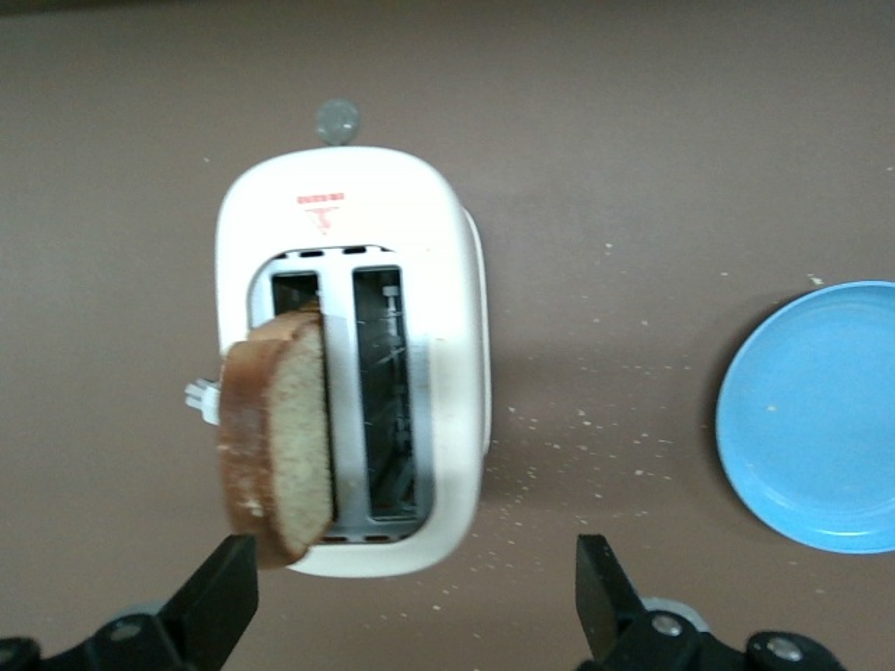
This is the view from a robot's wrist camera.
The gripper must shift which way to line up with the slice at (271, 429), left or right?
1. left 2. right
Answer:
1
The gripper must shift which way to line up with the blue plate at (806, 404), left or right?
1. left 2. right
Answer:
2
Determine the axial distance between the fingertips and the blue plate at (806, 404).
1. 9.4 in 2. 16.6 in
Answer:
1
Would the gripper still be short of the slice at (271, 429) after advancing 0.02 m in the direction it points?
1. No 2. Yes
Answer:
2
